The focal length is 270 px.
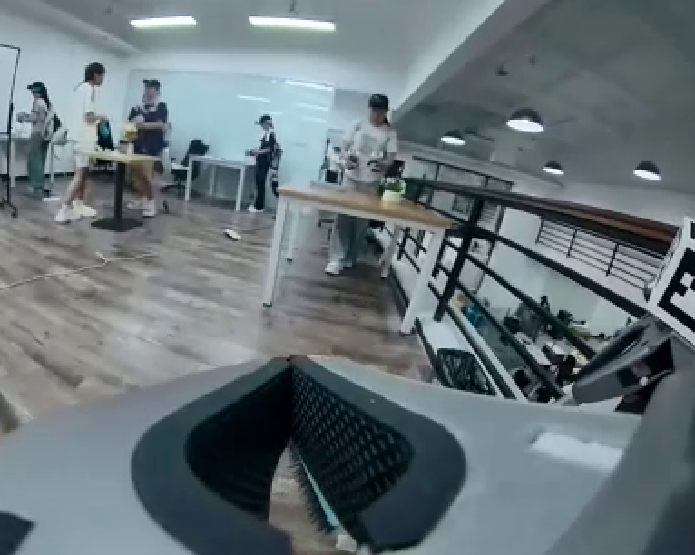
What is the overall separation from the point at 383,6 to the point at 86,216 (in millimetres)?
4991

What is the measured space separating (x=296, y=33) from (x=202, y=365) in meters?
5.18

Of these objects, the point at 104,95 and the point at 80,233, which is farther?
the point at 104,95

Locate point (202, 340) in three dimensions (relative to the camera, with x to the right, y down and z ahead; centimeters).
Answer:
(-69.0, 33.1, 123.2)

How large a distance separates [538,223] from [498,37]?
7.69 m

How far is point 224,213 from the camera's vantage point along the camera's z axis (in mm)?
3489

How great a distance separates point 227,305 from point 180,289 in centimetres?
33.8

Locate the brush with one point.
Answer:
(320, 499)

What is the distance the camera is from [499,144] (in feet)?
19.91

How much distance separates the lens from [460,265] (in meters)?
1.73

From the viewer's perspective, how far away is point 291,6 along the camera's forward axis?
3.06 m

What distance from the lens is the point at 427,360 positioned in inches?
63.68

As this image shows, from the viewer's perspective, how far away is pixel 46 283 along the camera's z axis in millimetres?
1036

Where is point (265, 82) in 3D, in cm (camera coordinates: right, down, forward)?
(-132.5, -338.9, 384.9)

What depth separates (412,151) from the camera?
22.063 feet

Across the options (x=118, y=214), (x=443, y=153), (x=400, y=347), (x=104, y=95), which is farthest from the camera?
(x=443, y=153)

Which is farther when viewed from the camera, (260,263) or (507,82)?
(507,82)

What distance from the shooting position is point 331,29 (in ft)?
11.56
